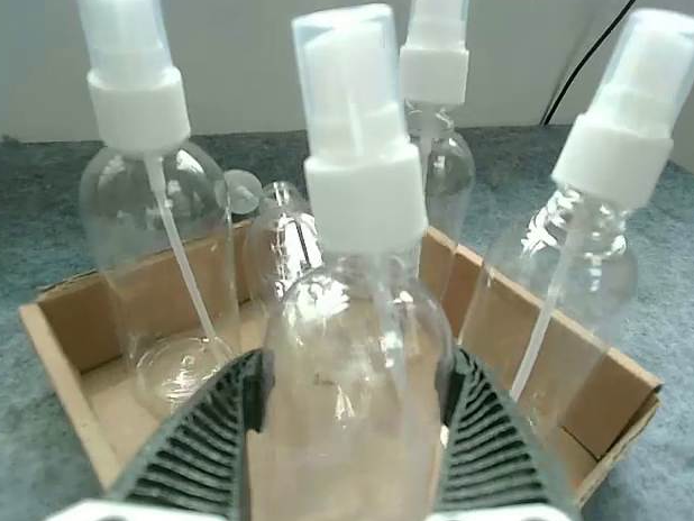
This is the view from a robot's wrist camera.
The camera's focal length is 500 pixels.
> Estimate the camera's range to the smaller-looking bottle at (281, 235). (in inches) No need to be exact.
8 in
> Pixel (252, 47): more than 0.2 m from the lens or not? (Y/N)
Y
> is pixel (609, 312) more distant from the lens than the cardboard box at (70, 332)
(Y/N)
N
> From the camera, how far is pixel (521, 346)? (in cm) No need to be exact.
15 cm
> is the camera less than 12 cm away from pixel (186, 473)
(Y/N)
Y
